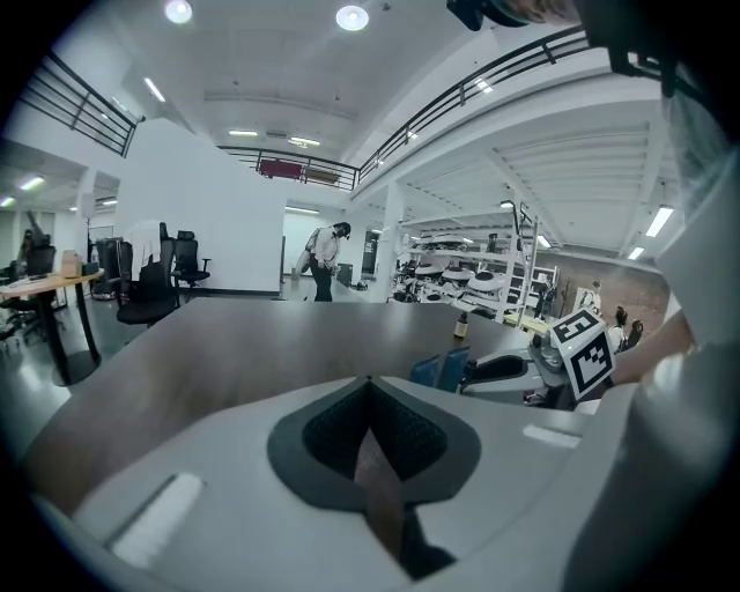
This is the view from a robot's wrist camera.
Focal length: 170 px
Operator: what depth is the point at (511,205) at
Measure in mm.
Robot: I'd estimate 2207 mm.
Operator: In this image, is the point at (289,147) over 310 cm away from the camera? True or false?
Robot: true
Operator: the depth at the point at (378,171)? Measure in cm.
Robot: Approximately 300.4 cm.
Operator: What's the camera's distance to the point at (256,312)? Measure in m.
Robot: The depth is 0.455 m.
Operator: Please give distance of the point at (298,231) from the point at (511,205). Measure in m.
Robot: Close to 5.435 m.
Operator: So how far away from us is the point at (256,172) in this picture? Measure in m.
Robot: The depth is 2.529 m.
